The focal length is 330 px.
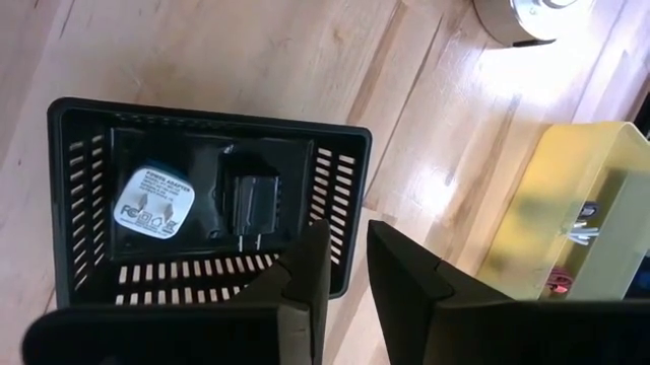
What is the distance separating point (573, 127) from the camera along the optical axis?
0.334m

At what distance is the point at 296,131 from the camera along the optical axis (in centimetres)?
18.5

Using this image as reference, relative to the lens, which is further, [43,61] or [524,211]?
[524,211]

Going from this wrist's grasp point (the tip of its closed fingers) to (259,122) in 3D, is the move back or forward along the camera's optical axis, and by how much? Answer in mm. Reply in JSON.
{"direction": "forward", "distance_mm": 61}

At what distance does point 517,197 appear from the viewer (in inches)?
14.14

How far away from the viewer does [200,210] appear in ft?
0.720

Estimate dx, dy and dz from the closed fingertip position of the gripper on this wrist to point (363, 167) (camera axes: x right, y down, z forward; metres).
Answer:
(0.013, -0.028, 0.093)

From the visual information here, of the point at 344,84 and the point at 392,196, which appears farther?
the point at 392,196

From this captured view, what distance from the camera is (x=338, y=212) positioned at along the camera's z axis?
223 millimetres

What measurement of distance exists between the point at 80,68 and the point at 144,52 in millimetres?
33

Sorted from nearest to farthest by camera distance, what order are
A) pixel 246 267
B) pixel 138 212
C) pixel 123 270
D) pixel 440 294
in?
pixel 440 294, pixel 138 212, pixel 123 270, pixel 246 267

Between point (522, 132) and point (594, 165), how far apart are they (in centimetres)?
7.0

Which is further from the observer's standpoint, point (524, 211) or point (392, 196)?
point (524, 211)

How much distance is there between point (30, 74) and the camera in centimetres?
16.6

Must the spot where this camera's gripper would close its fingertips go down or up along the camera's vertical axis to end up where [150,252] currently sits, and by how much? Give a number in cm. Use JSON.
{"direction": "down", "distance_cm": 2.6}

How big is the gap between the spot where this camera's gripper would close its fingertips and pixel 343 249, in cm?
11.4

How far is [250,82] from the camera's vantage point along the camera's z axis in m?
0.214

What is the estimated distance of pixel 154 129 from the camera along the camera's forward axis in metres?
0.195

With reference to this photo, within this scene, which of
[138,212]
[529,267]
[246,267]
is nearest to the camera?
[138,212]

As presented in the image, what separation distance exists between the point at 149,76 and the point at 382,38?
162 mm

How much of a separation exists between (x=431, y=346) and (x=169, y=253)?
7.81 inches

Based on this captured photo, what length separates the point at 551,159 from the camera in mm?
340

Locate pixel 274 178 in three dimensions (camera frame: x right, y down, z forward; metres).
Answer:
(-0.032, -0.003, 0.209)

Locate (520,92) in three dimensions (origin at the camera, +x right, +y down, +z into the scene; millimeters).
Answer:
(196, -91, 328)

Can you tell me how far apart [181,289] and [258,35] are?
165 mm

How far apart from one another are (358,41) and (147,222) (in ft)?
0.600

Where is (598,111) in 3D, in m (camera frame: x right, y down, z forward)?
(0.331, -0.087, 0.395)
